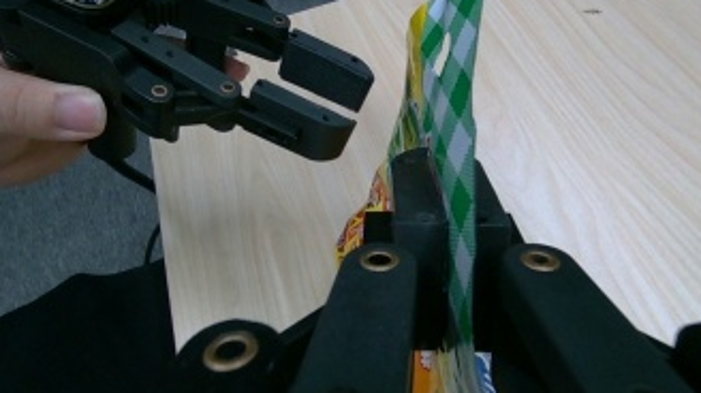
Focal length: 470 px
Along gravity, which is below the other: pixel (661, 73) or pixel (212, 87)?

It's pixel (661, 73).

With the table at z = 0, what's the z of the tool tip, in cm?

The tips are 17.7 cm up.

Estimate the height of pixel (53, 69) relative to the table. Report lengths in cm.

It's 16.2 cm up.

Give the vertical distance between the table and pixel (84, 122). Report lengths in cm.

It's 14.9 cm up.

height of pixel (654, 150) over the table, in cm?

Its height is 0.0 cm.

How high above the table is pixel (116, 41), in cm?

It's 16.8 cm up.

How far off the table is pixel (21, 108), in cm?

Its height is 15.6 cm.

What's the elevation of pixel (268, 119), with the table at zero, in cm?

Its height is 14.2 cm.

